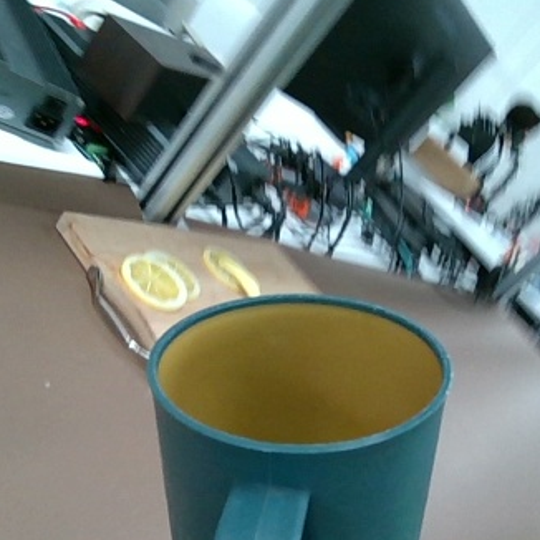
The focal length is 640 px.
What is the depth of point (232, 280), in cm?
61.4
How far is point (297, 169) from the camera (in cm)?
101.8
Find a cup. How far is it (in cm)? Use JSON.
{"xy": [300, 401], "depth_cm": 19.2}
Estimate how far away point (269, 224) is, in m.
0.84
